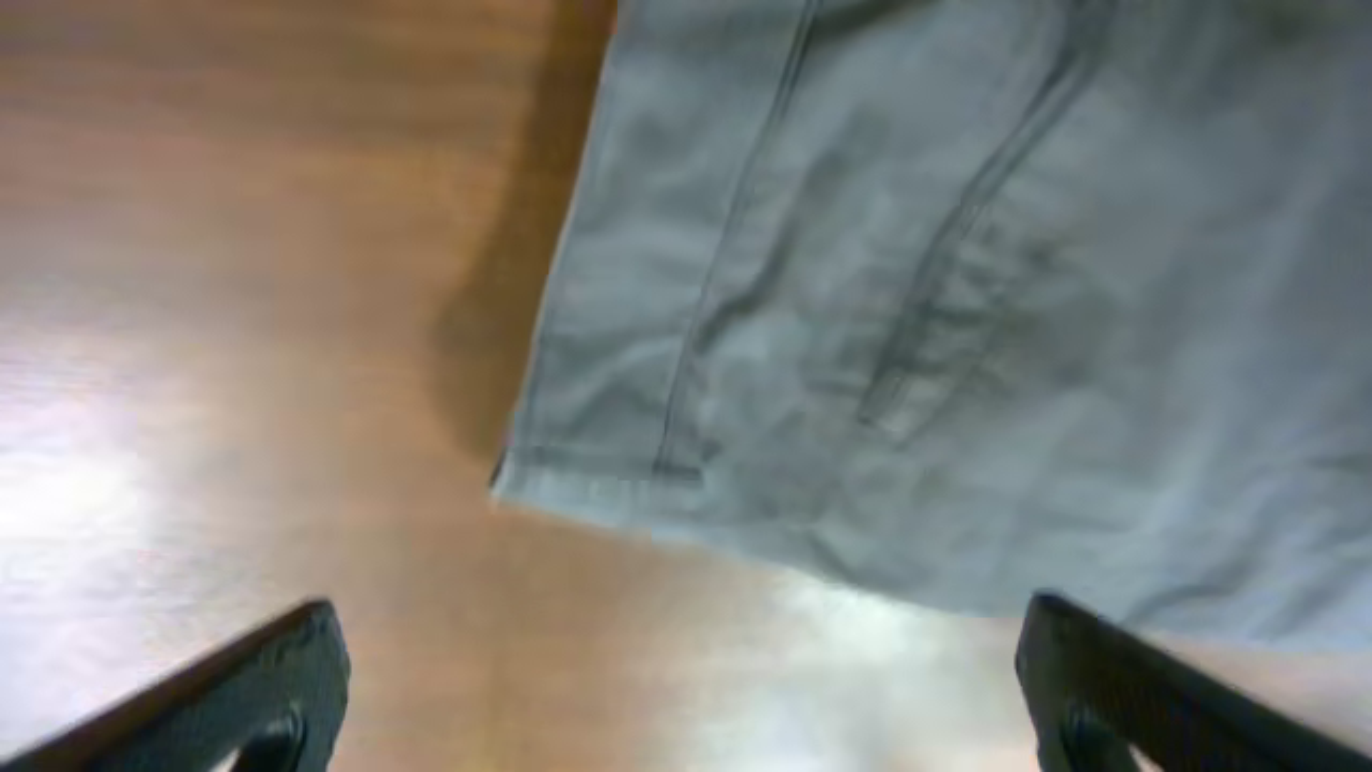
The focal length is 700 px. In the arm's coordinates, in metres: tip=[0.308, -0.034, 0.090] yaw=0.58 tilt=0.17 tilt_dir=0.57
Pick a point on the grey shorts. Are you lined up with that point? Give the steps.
Grey shorts: at (950, 365)
Spot straight below the gripper: (621, 352)
Offset right in the picture ≈ 0.095 m
Offset up in the picture ≈ -0.011 m
Picture right, in the arm's axes = (cos(yaw), sin(yaw)) = (cos(0.58), sin(0.58)) = (0.836, 0.548)
Picture up, in the arm's axes = (-sin(yaw), cos(yaw)) = (-0.548, 0.836)
Move = offset right · picture right + offset up · picture up = 0.095 · (0.836, 0.548) + (-0.011) · (-0.548, 0.836) = (0.085, 0.043) m
Goal = tip + move = (0.308, -0.034) + (0.085, 0.043) = (0.393, 0.009) m
Length of the move = √(0.085² + 0.043²) = 0.095 m
Lined up (within 0.02 m)? 0.095 ≥ 0.02, so no
